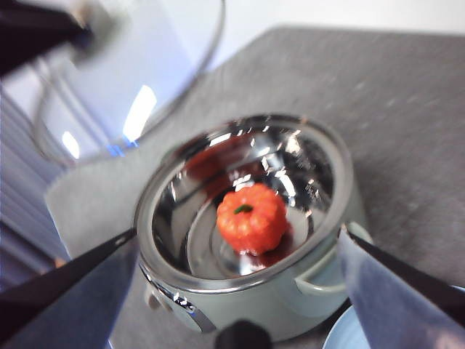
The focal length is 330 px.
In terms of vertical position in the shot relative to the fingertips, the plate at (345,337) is further down.
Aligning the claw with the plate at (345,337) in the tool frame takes 11 cm to the right and 19 cm down.
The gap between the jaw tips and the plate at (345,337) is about 26 cm.
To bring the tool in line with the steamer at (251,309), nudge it right.
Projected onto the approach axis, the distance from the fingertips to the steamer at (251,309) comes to 10 cm.
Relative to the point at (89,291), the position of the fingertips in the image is higher.
